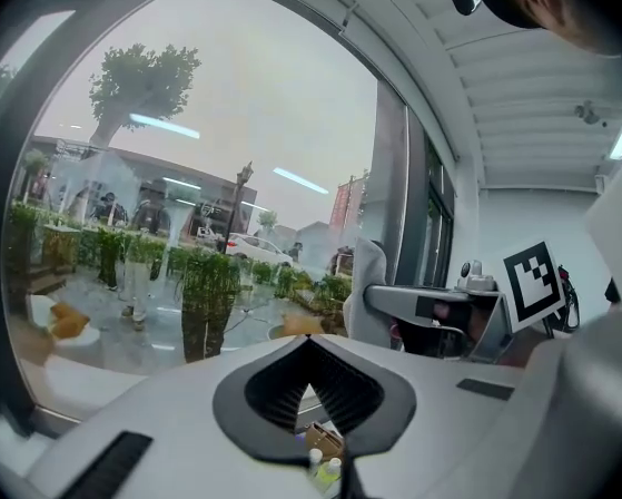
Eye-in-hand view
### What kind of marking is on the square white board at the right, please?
A black-and-white square marker pattern

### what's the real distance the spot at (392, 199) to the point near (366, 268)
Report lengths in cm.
Measured in 3D, the distance from the spot at (392, 199) to the point near (366, 268) is 97.5 centimetres.

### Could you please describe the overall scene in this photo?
A dark gripper points down over a pale surface in a white-walled room, seen through a wide, curved lens. A large window on the left looks out on greenery, a tree, a lamp post and a white car under a pale sky, with indoor lights reflected in the glass. On the right are some equipment and part of a person's head at the top edge.

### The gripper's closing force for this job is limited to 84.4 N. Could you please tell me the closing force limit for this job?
84.4 N

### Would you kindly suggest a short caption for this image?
A gripper's wide-angle view of a bright room beside a large street-facing window.

